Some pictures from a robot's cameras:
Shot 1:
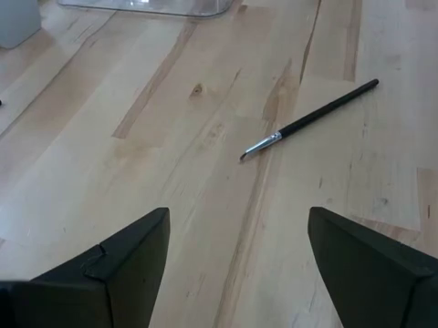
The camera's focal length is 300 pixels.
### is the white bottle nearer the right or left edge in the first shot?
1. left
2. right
1. left

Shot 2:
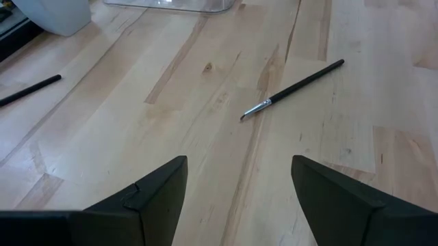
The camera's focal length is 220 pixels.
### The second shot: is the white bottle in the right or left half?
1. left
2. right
1. left

